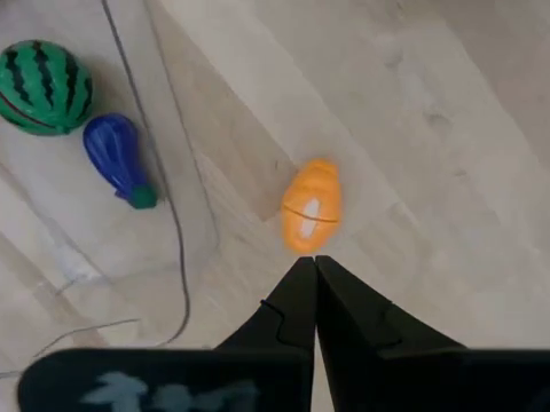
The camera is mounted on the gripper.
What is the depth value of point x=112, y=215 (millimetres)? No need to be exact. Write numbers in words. Three hundred six millimetres.
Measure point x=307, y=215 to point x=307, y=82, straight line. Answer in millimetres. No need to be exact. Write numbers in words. Ninety-six millimetres.
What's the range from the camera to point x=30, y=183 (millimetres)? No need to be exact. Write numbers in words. Three hundred five millimetres.
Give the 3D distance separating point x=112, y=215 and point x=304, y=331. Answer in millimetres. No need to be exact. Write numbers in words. Two hundred eighty-one millimetres.
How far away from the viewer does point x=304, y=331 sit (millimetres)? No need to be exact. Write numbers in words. Sixty-two millimetres.
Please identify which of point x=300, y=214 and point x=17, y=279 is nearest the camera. Point x=300, y=214.
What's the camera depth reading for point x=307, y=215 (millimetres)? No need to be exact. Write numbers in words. Two hundred fifty-eight millimetres.
